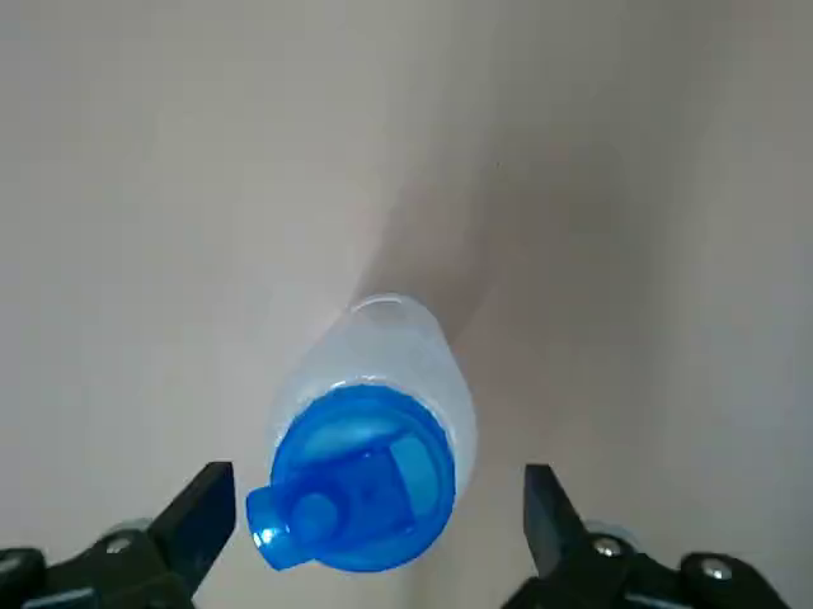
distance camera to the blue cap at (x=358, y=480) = 14.8 centimetres
